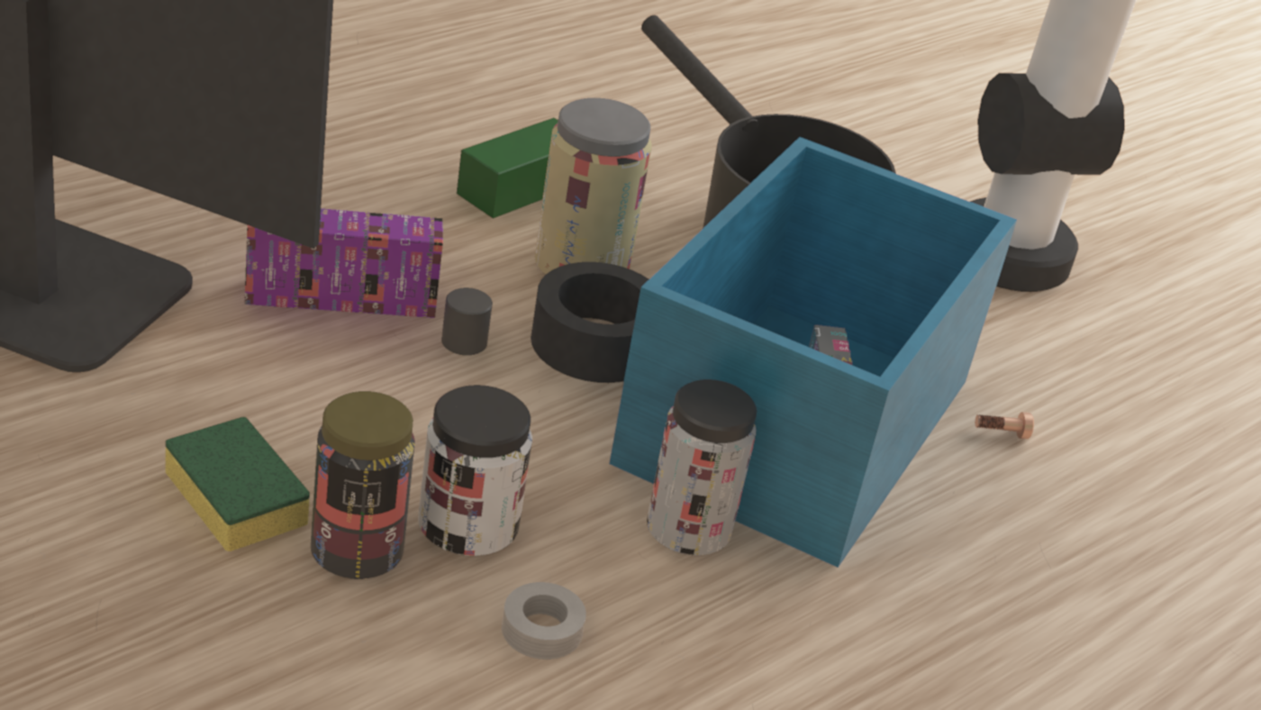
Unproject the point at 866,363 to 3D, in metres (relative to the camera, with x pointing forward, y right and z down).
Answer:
(1.632, 0.208, 0.008)

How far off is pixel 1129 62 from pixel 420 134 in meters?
0.917

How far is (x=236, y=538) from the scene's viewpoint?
1.318 m

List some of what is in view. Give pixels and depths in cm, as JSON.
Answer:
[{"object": "block", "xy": [506, 169], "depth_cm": 171.7}]

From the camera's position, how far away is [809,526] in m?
1.403

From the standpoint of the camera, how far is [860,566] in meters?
1.414

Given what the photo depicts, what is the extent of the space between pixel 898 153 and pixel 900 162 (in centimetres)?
1.9

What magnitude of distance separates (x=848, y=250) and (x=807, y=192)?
6.2 centimetres

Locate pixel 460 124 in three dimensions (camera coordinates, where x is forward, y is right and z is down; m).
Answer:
(1.876, -0.172, -0.233)

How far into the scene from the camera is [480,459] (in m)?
1.303

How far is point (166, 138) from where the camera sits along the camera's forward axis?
1406mm

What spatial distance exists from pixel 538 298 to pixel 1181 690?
59.8cm

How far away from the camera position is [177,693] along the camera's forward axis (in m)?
1.210

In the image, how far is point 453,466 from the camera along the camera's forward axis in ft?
4.283

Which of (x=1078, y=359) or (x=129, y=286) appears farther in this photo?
(x=1078, y=359)

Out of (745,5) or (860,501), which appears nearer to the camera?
(860,501)

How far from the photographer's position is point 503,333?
1.591m

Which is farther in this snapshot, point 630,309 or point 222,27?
point 630,309
